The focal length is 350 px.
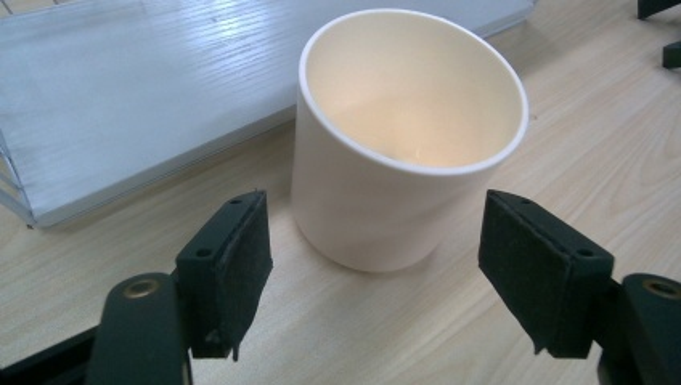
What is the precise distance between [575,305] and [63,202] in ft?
0.644

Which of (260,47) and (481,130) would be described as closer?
(481,130)

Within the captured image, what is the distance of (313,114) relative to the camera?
11.0 centimetres

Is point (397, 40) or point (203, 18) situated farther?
point (203, 18)

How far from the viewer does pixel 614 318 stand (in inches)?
2.54

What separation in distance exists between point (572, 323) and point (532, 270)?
13 mm

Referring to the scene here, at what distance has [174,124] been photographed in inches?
7.47

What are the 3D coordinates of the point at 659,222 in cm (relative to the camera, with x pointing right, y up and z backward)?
(20.2, -1.9, -22.0)

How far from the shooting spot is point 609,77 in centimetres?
29.2

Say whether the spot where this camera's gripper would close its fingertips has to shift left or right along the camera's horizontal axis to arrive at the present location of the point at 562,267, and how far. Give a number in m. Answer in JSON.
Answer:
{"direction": "right", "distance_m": 0.035}

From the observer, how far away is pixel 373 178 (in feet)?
0.365

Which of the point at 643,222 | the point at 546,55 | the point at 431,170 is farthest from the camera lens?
the point at 546,55

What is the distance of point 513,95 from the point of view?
13.5cm

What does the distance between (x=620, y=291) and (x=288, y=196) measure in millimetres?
153

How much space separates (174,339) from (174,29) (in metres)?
0.234

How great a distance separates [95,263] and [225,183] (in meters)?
0.071

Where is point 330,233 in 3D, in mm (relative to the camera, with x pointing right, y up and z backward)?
(-5, -18, -157)

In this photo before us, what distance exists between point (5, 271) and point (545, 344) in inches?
8.26

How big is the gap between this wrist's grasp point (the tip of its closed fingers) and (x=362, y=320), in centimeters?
7.4

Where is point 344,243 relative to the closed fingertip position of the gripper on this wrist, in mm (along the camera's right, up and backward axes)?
(-8, -15, -43)

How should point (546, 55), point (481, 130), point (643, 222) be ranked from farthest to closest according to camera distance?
point (546, 55) > point (643, 222) > point (481, 130)

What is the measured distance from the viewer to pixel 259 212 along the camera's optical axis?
0.301 ft

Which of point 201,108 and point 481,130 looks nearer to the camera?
point 481,130

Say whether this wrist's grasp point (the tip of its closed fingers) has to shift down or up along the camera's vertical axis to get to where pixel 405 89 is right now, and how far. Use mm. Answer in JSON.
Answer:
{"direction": "up", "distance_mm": 59}

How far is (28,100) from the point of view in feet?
0.608

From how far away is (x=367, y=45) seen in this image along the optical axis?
15.4 centimetres

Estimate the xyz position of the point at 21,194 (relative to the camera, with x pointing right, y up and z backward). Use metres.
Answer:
(-0.146, -0.001, -0.159)
